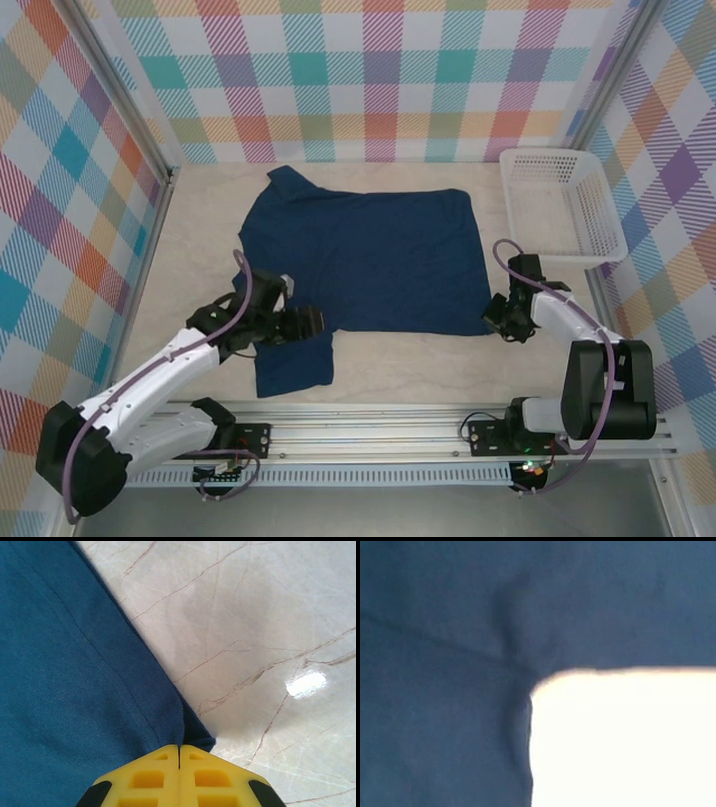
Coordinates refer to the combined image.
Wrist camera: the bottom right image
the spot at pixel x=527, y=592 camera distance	7.8 inches
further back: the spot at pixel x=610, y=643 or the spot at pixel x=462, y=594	the spot at pixel x=610, y=643
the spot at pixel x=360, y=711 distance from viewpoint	6.5 inches
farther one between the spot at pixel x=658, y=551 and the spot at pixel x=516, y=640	the spot at pixel x=658, y=551
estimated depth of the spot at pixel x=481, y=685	7.4 inches
